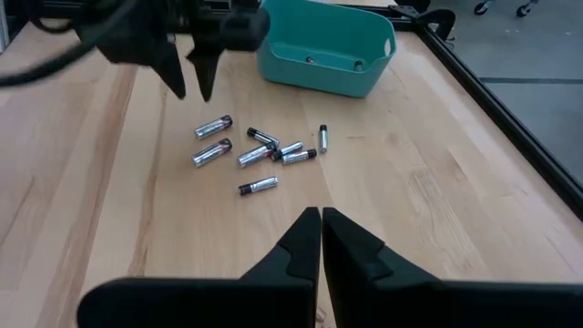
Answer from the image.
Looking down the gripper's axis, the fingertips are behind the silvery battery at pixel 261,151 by 237 mm.
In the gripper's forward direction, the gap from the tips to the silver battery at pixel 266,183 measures 199 mm.
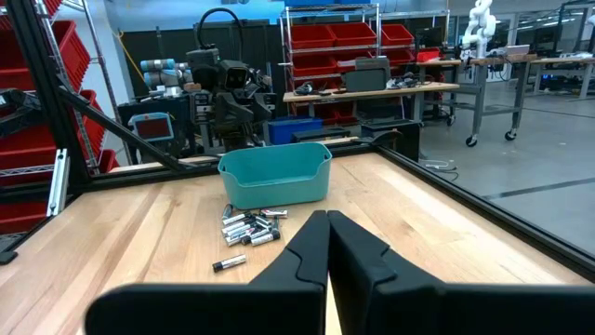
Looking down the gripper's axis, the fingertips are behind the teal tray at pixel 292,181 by 400 mm.
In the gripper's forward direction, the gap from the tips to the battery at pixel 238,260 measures 229 mm.
